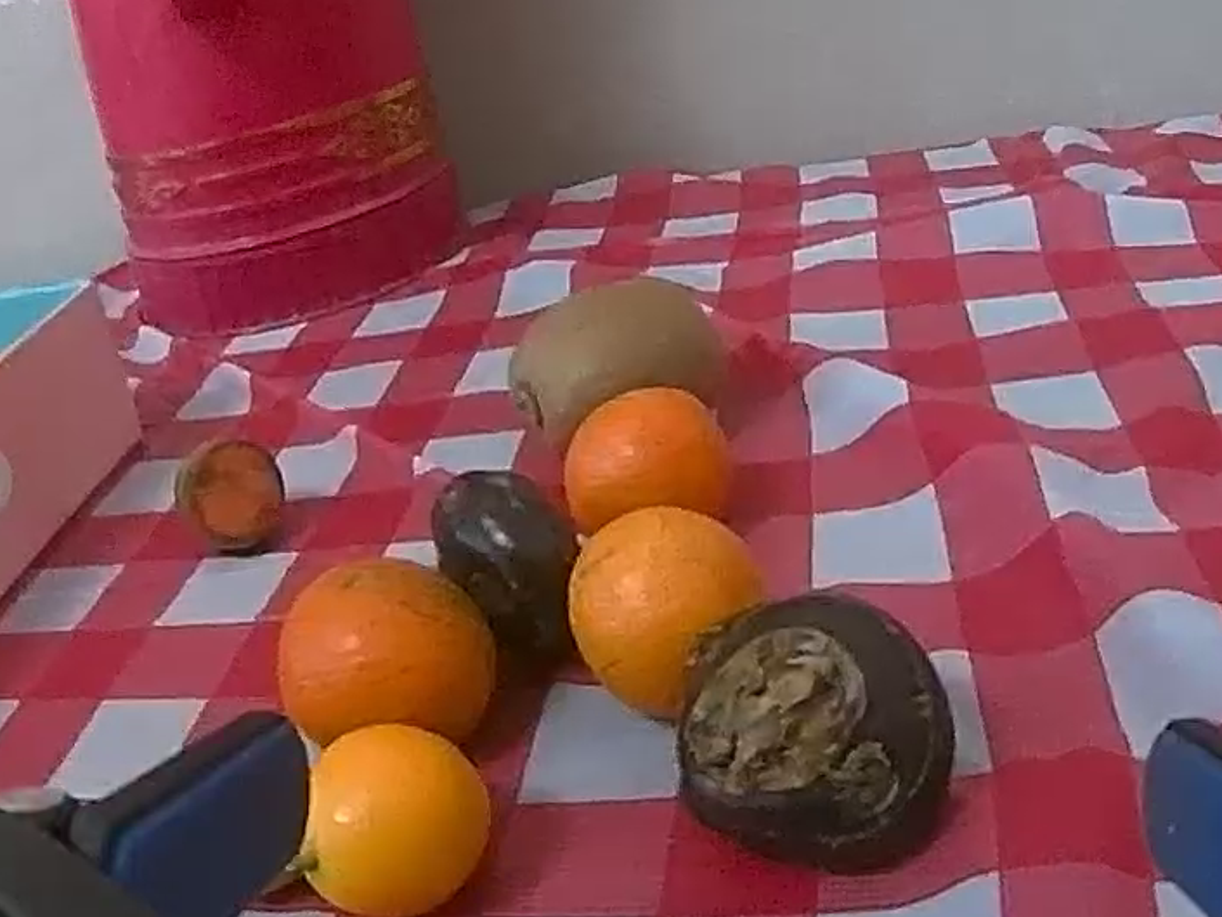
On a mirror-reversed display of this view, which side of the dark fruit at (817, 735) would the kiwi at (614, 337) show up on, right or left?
Right.

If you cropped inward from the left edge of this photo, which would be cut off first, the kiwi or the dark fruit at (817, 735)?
The kiwi.

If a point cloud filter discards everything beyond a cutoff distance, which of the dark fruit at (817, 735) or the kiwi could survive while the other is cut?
The dark fruit.

